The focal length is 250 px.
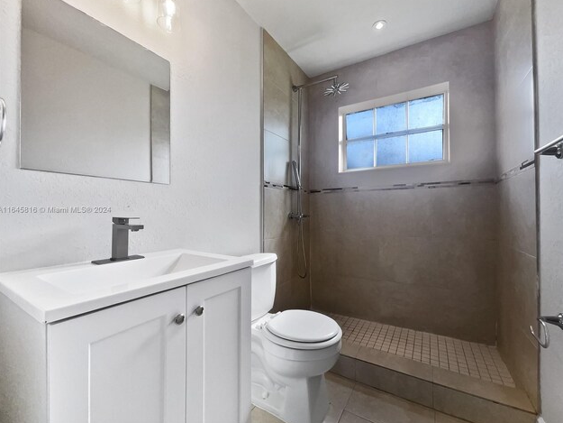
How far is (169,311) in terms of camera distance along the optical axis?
69 cm

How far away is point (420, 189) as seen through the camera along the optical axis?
208 centimetres

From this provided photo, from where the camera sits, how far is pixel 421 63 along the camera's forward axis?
207 cm

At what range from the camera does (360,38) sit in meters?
2.00

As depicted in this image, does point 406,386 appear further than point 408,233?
No

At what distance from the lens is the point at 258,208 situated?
1879 millimetres

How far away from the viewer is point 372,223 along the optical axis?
226cm

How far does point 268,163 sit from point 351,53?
126 centimetres

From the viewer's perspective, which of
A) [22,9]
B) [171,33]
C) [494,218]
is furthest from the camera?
[494,218]

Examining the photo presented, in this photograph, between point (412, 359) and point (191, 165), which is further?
point (412, 359)

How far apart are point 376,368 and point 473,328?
91 centimetres

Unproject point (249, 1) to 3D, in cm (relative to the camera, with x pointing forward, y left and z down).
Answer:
(168, 22, -140)

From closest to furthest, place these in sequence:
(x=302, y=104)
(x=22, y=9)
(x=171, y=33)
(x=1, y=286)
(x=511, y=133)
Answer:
(x=1, y=286) < (x=22, y=9) < (x=171, y=33) < (x=511, y=133) < (x=302, y=104)

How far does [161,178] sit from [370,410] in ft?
5.53

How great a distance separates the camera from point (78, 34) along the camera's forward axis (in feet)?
3.16

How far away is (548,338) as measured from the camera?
876 mm

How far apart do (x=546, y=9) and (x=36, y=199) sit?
2143mm

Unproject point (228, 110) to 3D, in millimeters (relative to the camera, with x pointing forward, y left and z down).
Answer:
(1618, 341, -648)

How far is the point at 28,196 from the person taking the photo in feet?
2.73

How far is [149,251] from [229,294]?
0.53 meters

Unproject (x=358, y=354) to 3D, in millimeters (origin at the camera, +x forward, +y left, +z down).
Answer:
(1722, -530, 972)

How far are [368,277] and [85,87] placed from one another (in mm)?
2285

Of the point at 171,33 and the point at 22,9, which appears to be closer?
the point at 22,9
